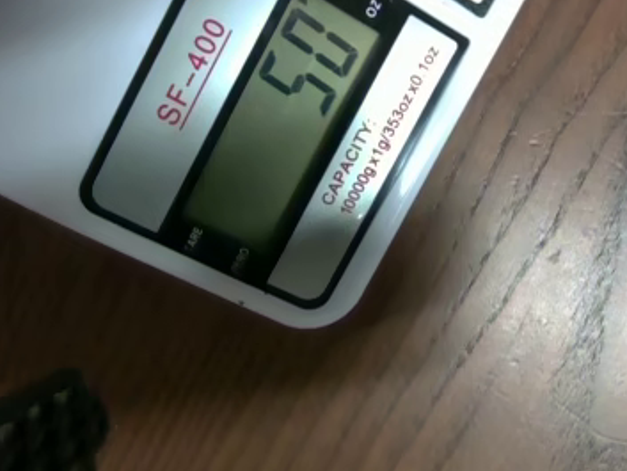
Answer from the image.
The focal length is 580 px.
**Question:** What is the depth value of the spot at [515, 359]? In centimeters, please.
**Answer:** It's about 15.0 cm away.

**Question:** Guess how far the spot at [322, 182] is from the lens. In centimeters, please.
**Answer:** Depth: 12.6 cm.

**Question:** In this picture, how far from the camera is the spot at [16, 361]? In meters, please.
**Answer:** Depth: 0.153 m.

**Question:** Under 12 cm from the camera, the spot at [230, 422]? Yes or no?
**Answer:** no

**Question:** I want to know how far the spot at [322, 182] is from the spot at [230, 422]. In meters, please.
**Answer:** 0.070 m or so.

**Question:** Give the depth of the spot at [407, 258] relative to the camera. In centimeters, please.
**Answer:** The depth is 14.6 cm.

